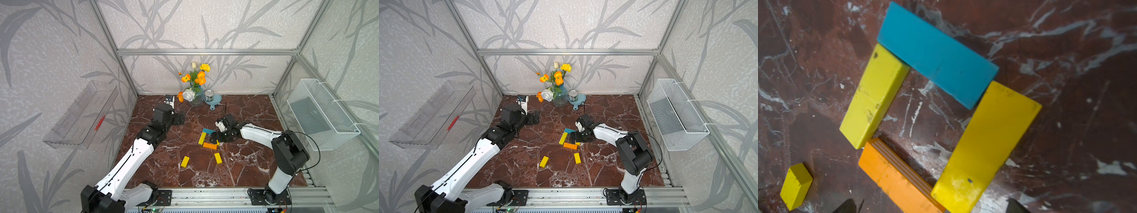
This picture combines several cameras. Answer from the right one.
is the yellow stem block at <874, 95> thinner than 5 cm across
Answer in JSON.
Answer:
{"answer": true}
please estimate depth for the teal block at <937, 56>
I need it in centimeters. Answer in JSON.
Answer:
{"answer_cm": 10.5}
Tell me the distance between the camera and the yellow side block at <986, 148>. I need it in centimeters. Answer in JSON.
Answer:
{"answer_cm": 10.0}
